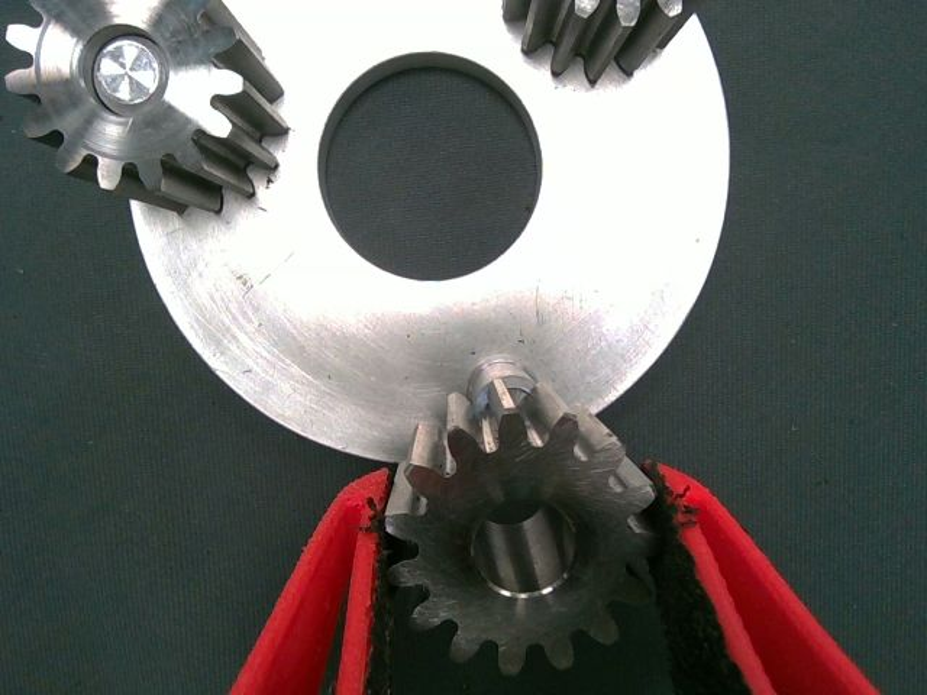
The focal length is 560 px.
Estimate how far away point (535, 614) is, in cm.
8.4
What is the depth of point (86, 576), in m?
0.137
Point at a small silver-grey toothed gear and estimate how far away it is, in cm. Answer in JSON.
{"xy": [155, 93], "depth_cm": 9.6}
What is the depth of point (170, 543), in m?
0.137
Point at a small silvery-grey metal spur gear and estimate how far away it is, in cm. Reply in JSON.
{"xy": [606, 32], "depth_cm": 10.4}
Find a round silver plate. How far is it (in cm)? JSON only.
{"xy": [349, 351], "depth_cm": 12.8}
